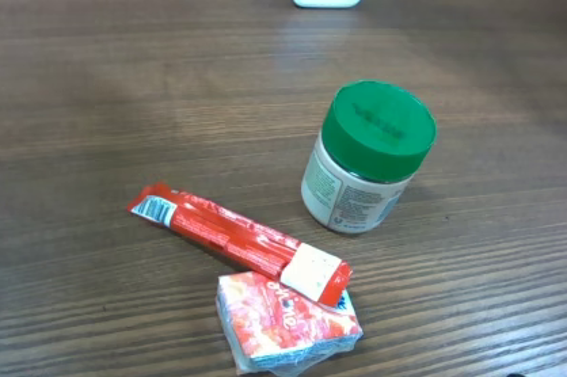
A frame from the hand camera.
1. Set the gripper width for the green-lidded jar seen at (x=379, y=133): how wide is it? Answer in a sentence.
The breadth of the green-lidded jar seen at (x=379, y=133) is about 6.0 cm.
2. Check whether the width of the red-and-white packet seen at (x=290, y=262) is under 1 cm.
No.
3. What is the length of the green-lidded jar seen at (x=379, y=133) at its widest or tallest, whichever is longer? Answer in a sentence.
The physical length of the green-lidded jar seen at (x=379, y=133) comes to roughly 10.0 cm.
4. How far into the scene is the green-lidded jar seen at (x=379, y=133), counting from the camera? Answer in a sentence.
The depth at the green-lidded jar seen at (x=379, y=133) is 25.5 cm.
